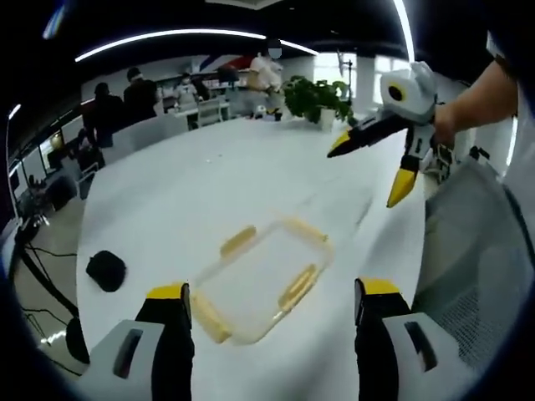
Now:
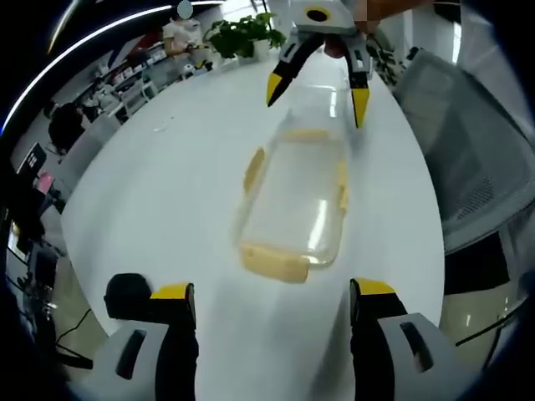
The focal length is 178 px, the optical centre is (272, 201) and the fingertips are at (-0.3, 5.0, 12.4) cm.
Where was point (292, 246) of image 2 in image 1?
[226, 315]
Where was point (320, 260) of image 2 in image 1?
[242, 337]
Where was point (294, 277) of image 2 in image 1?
[213, 335]
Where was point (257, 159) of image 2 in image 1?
[245, 233]
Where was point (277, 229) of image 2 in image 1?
[226, 296]
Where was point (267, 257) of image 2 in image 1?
[203, 310]
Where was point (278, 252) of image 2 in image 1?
[212, 311]
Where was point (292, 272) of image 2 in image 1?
[213, 331]
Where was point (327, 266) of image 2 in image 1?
[246, 344]
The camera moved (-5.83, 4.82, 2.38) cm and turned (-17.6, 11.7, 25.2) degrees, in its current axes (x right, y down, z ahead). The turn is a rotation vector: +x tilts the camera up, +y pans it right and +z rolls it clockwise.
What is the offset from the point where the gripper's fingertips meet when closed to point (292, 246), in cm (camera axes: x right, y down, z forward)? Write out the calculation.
In image 1: (226, 315)
Lens distortion: large, but it mostly cancels out here
Corrected for the turn = (226, 315) rotated by (17.6, -11.7, -25.2) degrees = (234, 268)
Parallax in x = 234 − 292 = -58 px
Pixels from centre = 234 − 272 = -38 px
Depth = (focal length × move right − pixels from centre × move ahead) / parallax = (178 × (-5.83) − (-38) × 2.38) / (-58) = (-1037.74 − (-90.44)) / (-58) = -947.3 / (-58) = 16.3 cm
Right of the camera ≈ 1.9 cm
Down from the camera ≈ 4.3 cm
Offset = (right, down, depth) − fingertips = (1.9, 4.3, 16.3) − (-0.3, 5.0, 12.4) = (2.2, -0.7, 3.9) cm
If I closed now, would that point be between the fingertips? no
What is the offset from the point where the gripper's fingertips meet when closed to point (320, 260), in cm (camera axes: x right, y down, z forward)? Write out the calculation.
In image 1: (242, 337)
Lens distortion: large, but it mostly cancels out here
Corrected for the turn = (242, 337) rotated by (17.6, -11.7, -25.2) degrees = (255, 275)
Parallax in x = 255 − 320 = -65 px
Pixels from centre = 255 − 272 = -17 px
Depth = (focal length × move right − pixels from centre × move ahead) / parallax = (178 × (-5.83) − (-17) × 2.38) / (-65) = (-1037.74 − (-40.46)) / (-65) = -997.28 / (-65) = 15.3 cm
Right of the camera ≈ 4.5 cm
Down from the camera ≈ 5.4 cm
Offset = (right, down, depth) − fingertips = (4.5, 5.4, 15.3) − (-0.3, 5.0, 12.4) = (4.8, 0.4, 2.9) cm
If I closed now, would that point be between the fingertips? no
